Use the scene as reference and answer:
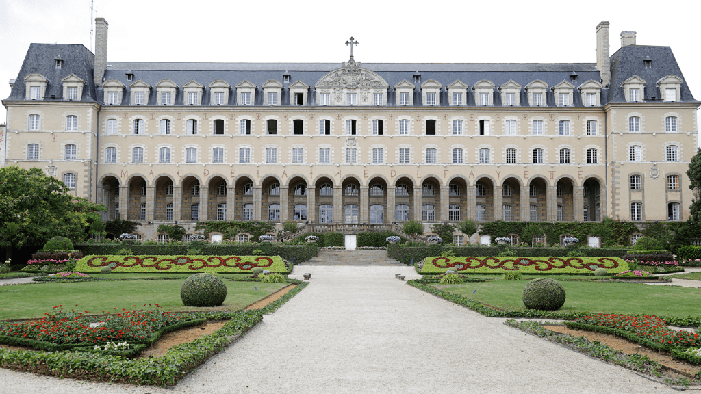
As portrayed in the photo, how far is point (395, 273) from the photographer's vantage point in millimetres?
28641

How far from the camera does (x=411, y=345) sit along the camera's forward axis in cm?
998

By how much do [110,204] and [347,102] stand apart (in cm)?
2320

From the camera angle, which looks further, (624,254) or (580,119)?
(580,119)

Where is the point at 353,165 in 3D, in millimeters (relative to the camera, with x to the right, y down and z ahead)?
(268, -2770, 48156)

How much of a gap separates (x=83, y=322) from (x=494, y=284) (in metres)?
16.3

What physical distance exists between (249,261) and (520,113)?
2944 centimetres

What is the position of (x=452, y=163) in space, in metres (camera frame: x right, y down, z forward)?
(8.85, -2.95, 48.19)

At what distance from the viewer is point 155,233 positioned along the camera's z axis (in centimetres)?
4631

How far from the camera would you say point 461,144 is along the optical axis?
158 ft

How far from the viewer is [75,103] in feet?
152

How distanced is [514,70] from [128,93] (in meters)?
35.1

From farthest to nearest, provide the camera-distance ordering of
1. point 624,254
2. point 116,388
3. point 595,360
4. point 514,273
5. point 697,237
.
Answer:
1. point 697,237
2. point 624,254
3. point 514,273
4. point 595,360
5. point 116,388

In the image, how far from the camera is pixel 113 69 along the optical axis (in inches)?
1996

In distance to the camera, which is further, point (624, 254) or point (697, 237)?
point (697, 237)

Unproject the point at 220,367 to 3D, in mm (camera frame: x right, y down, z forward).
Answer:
(-1959, 2580, 8359)

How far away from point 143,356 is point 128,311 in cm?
422

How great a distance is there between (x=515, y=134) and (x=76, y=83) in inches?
1486

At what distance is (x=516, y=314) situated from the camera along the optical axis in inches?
539

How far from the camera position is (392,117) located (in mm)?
48438

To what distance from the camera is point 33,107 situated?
152ft

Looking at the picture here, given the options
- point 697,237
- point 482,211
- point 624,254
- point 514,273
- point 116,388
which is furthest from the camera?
point 482,211

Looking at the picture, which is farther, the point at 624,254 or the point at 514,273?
the point at 624,254
